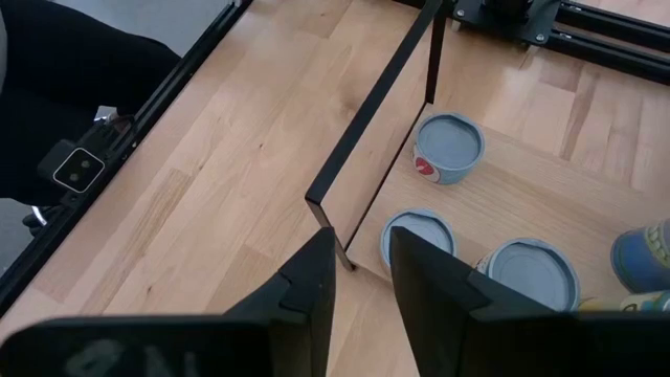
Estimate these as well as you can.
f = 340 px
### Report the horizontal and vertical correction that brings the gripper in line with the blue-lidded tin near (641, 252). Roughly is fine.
right by 24 cm; down by 9 cm

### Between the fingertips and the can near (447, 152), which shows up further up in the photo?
the can near (447, 152)

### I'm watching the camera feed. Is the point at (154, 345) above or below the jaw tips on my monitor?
below

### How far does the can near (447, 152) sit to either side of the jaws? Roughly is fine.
right by 10 cm

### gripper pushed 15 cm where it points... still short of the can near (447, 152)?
yes

